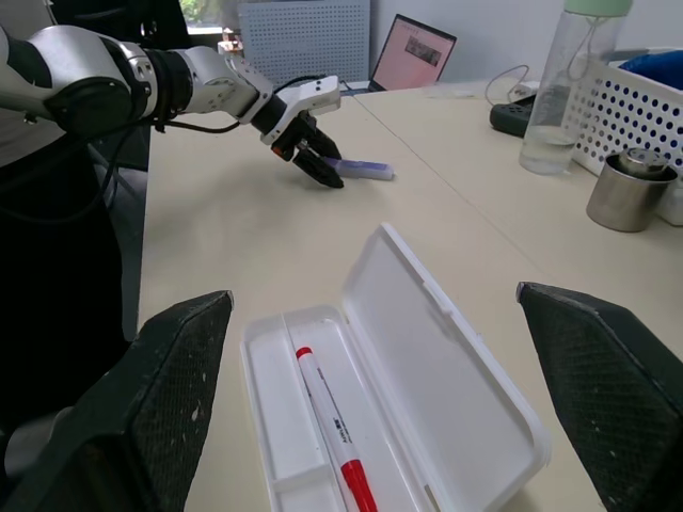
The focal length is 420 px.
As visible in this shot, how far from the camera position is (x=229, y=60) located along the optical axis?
46.6 cm

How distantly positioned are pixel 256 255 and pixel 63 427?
1.285 ft

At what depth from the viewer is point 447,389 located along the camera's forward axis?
10.01 inches

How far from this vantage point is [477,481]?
0.226 m

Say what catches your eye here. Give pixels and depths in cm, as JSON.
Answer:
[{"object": "open pencil case", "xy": [426, 363], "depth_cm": 27.4}, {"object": "purple marker", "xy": [361, 169], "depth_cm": 57.2}, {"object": "red marker", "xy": [332, 428], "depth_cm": 28.6}]

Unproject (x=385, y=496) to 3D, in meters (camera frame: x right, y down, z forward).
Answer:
(0.028, 0.147, 0.255)

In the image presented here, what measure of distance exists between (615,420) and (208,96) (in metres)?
0.462

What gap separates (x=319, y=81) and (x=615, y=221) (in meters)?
0.379

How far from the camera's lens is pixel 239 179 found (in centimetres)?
56.4

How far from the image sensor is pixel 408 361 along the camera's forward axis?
0.954 ft

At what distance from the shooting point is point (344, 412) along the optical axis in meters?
0.299

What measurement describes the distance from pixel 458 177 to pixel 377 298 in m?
0.318

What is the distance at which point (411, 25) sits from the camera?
1.160 m

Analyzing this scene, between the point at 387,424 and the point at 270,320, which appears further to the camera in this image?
the point at 270,320

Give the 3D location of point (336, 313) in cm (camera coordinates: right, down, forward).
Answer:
(-0.3, 5.0, 37.2)

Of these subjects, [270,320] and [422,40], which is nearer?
[270,320]

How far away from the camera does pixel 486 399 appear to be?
0.742ft

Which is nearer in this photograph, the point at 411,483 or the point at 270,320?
the point at 411,483
